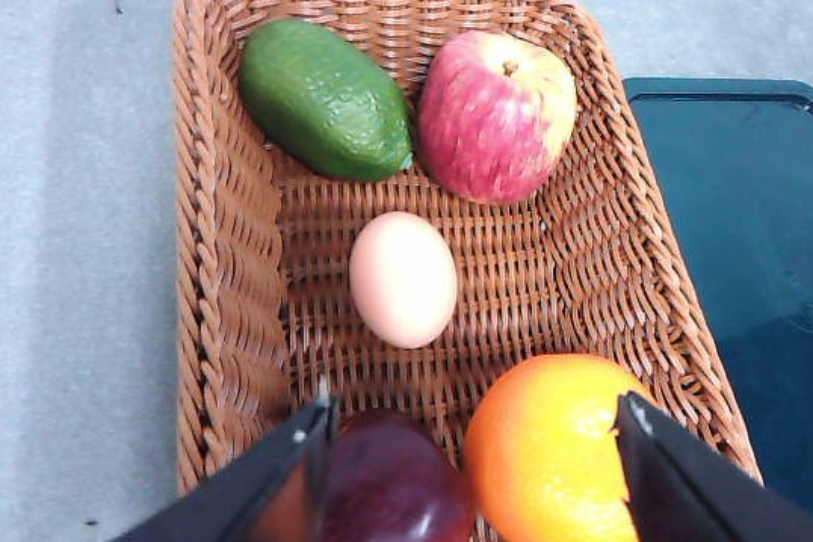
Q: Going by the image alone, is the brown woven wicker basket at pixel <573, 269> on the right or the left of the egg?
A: right
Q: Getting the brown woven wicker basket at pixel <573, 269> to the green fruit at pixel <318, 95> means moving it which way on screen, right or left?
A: left
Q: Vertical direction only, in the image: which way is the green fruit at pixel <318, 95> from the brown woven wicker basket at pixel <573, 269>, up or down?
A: up
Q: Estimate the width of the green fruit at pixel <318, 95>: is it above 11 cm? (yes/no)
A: no
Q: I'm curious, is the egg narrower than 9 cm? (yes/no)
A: yes
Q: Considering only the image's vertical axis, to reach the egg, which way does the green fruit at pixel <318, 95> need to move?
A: down
